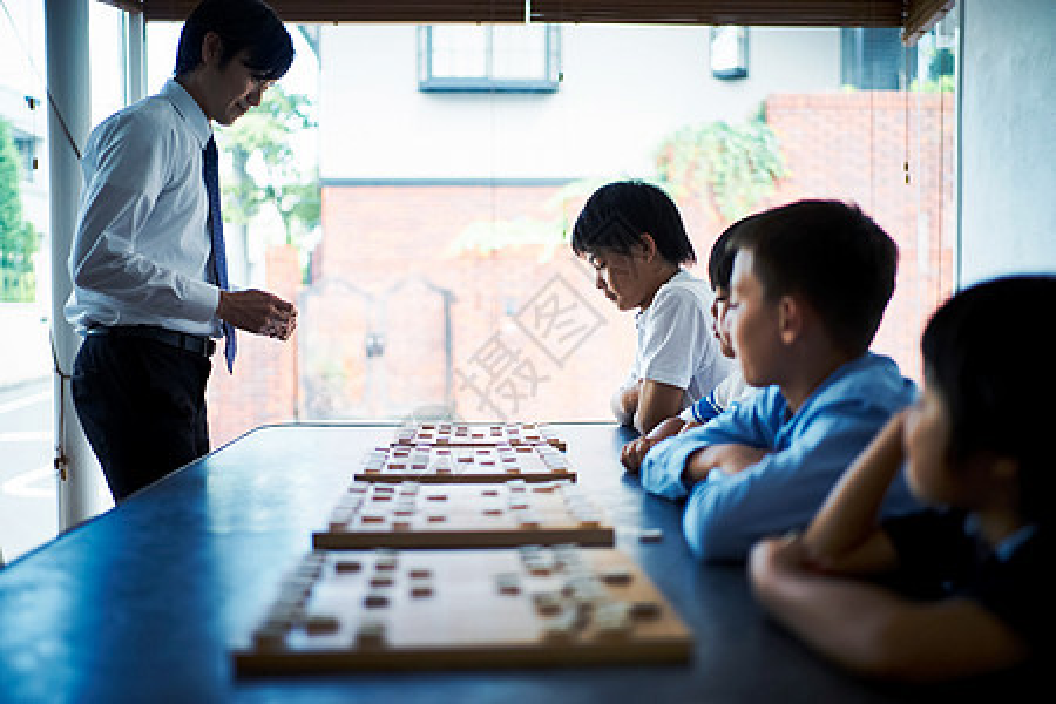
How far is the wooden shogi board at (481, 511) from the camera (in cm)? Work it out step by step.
Opposite edges: (313, 532), (614, 532)
True size ~ 34.7 cm
Apparent size = 614 - 313 = 301 px
Focal length ~ 940 px
Distance = focal length * true size / apparent size = 940 * 34.7 / 301 = 108.4 cm
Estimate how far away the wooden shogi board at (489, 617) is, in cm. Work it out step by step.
Opposite edges: (231, 654), (691, 642)
True size ~ 35.9 cm
Apparent size = sqrt((691 - 231)**2 + (654 - 642)**2) = 460 px
Distance = focal length * true size / apparent size = 940 * 35.9 / 460 = 73.4 cm
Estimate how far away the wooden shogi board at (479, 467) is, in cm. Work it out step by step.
Opposite edges: (359, 464), (570, 464)
True size ~ 32.8 cm
Apparent size = 570 - 359 = 211 px
Distance = focal length * true size / apparent size = 940 * 32.8 / 211 = 146.1 cm
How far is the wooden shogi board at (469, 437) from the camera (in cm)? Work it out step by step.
Opposite edges: (395, 435), (564, 440)
True size ~ 32.8 cm
Apparent size = sqrt((564 - 395)**2 + (440 - 435)**2) = 169 px
Distance = focal length * true size / apparent size = 940 * 32.8 / 169 = 182.4 cm
